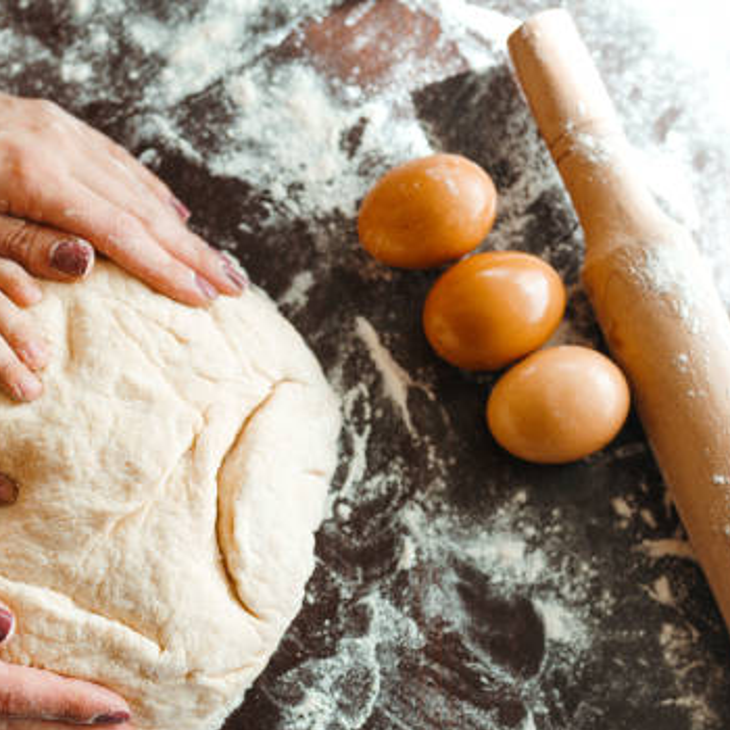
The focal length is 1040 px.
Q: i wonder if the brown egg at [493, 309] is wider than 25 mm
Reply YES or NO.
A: YES
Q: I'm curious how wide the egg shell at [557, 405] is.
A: 44 mm
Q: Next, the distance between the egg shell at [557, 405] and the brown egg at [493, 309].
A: 45 mm
